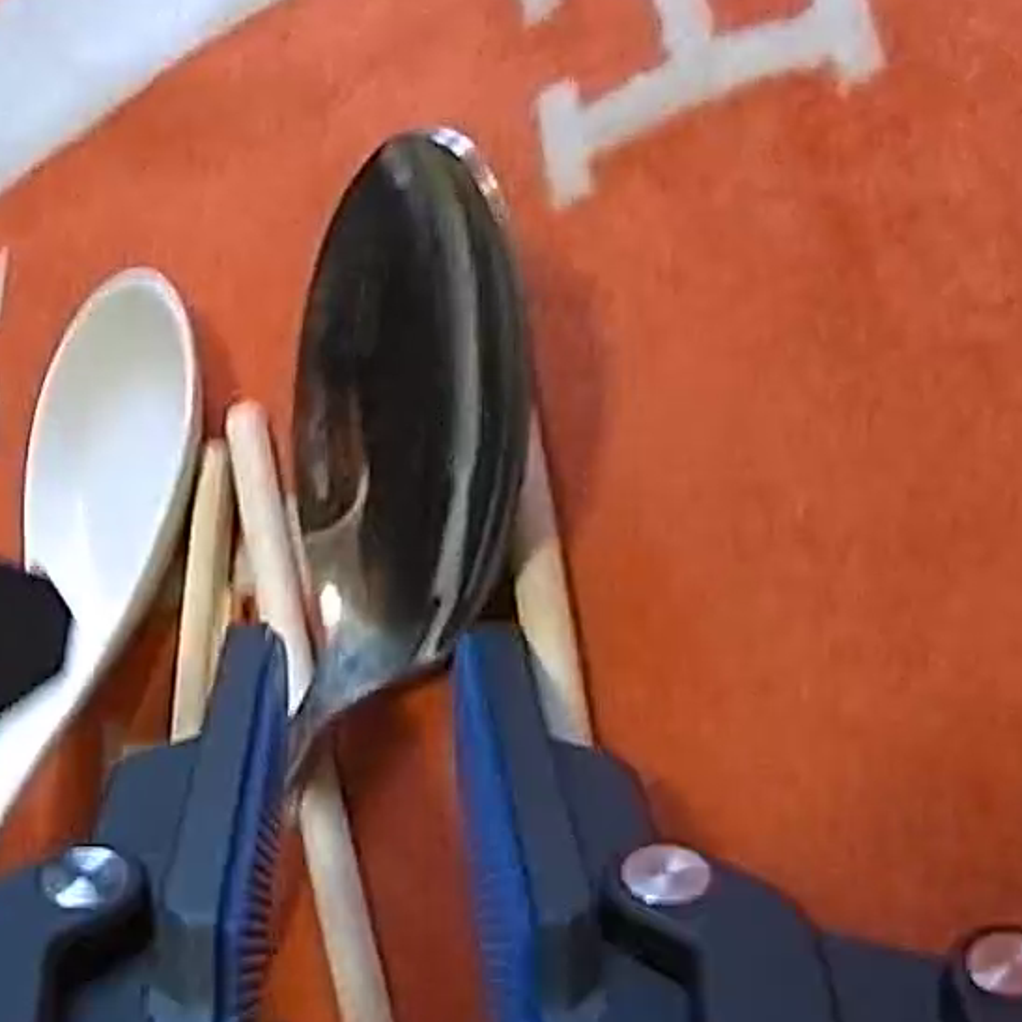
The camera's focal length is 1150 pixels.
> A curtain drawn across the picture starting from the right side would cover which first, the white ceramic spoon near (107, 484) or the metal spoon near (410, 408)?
the metal spoon
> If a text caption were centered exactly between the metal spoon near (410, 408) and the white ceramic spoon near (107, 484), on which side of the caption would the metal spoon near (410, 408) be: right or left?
right
